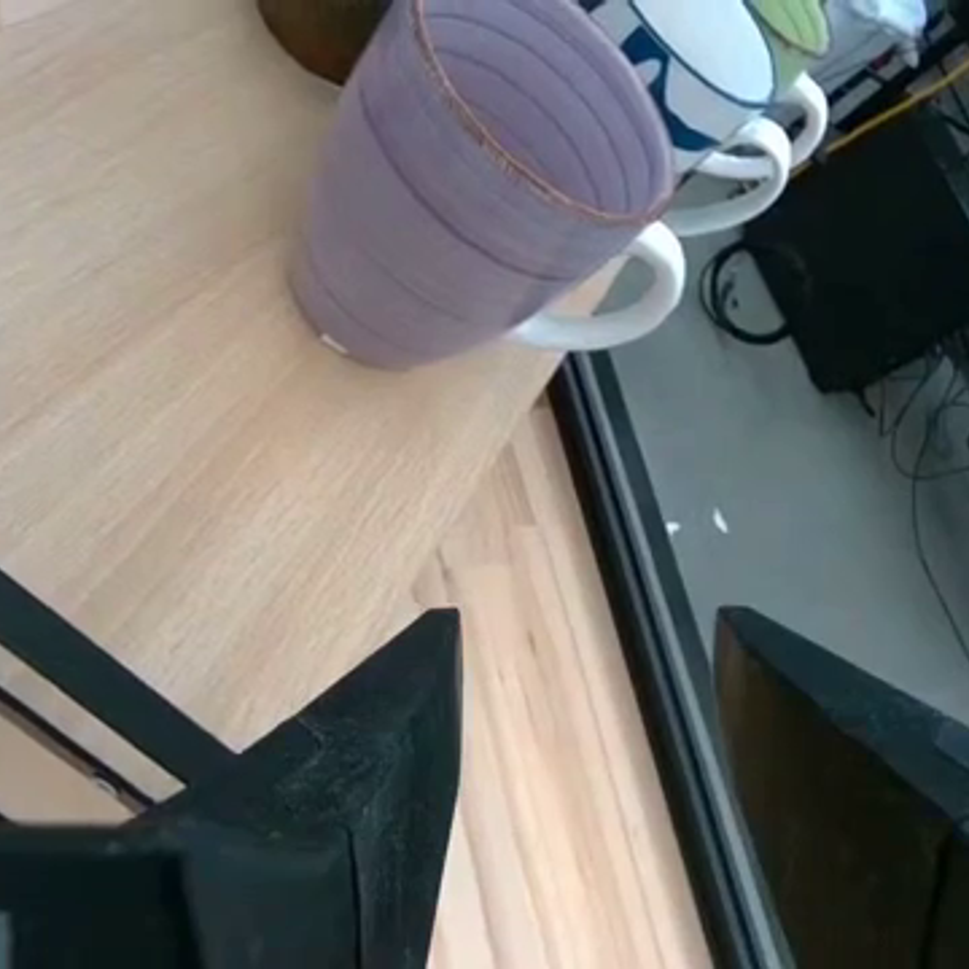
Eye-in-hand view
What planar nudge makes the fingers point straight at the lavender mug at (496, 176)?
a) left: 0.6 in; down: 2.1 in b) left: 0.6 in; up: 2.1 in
b)
